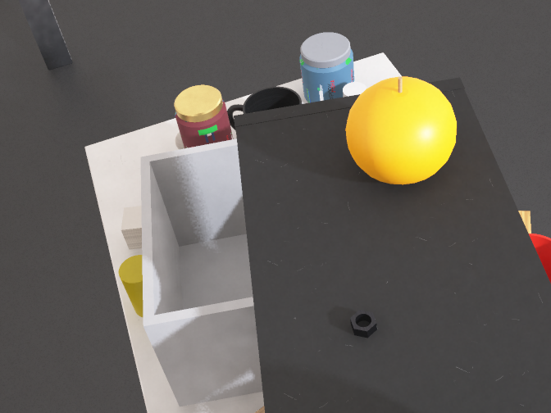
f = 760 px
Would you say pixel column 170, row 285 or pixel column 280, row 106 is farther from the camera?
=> Pixel column 280, row 106 is farther.
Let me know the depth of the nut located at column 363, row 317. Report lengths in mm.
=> I'd estimate 424 mm.
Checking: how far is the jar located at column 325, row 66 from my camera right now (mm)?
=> The depth is 1175 mm.
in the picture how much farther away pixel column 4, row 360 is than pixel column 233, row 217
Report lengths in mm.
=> by 910 mm
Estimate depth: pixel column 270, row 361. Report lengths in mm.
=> I'd estimate 416 mm.
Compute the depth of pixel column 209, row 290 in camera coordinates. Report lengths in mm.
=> The camera is 1013 mm from pixel column 209, row 290.
